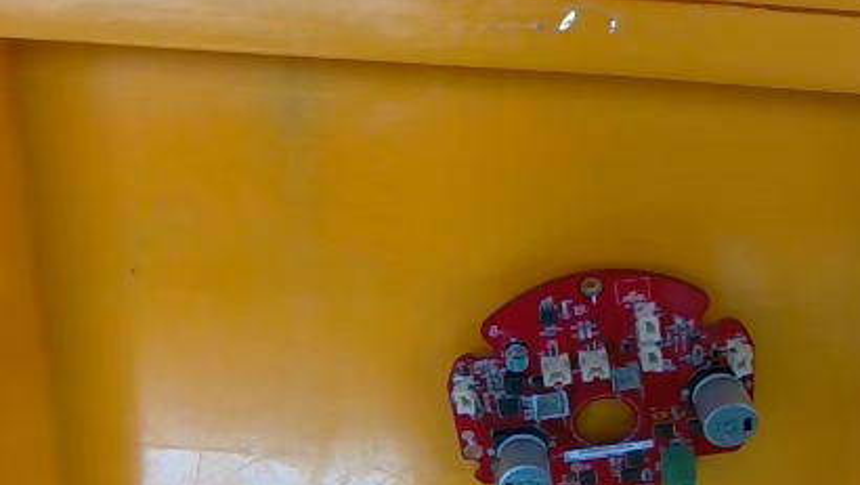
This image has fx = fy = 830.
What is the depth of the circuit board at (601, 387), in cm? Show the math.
Real size ~ 9.1 cm
Opposite edges: (449, 396), (751, 380)
Size in the image = sqrt((751 - 449)**2 + (396 - 380)**2) = 302 px
Distance = focal length * real size / size in the image = 830 * 9.1 / 302 = 25.0 cm
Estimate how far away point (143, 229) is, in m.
0.242
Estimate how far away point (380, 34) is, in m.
0.162
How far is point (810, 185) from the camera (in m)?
0.240
